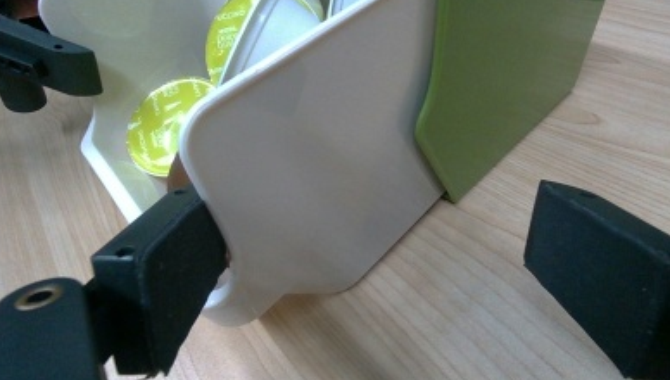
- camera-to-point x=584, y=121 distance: 20.7 cm.
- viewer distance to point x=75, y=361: 4.7 cm.
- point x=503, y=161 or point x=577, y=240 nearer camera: Point x=577, y=240.
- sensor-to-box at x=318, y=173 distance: 9.5 cm.
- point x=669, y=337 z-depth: 6.4 cm.
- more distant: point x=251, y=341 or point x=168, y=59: Point x=168, y=59.
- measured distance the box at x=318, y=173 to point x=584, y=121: 18.6 cm.
